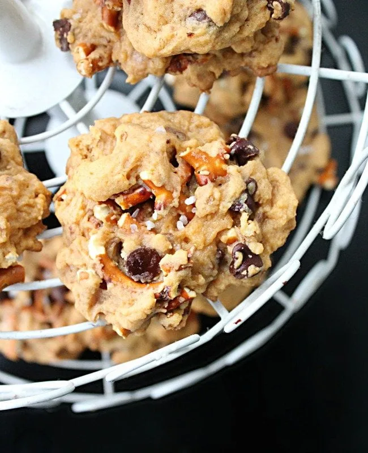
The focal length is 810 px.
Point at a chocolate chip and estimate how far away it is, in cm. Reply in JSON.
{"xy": [246, 199], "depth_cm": 23.3}
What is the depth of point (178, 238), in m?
0.23
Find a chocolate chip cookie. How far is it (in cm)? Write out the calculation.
Position in the image: (165, 217)
Edge pixels: (58, 256), (285, 174)
Apparent span = sqrt((285 - 58)^2 + (256 - 174)^2) = 241 px
Real span ≈ 7.0 cm
Depth = focal length * real span / apparent span = 810 * 7.0 / 241 = 23.5 cm
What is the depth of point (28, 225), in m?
0.24
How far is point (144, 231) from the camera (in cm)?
23.3
